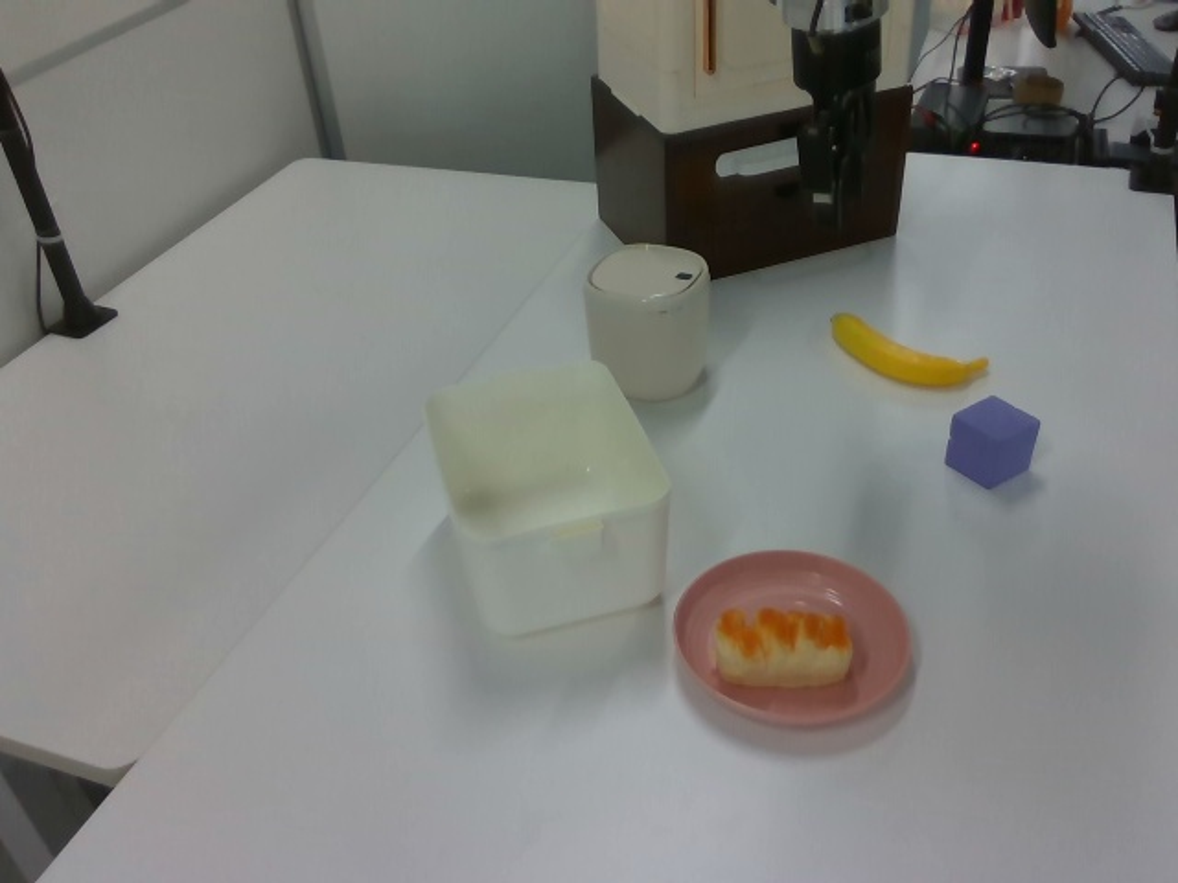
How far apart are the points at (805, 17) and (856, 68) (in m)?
0.063
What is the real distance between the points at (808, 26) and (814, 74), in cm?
4.3
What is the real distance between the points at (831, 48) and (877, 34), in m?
0.044
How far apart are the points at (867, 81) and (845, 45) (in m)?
0.042
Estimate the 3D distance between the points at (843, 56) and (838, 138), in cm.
7.8
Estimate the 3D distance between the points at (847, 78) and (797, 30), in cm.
6.4
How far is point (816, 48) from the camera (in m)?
0.942
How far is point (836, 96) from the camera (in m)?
0.967
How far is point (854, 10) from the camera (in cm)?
90.9
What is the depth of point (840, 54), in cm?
93.7
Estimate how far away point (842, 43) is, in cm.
93.0
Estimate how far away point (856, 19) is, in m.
0.914
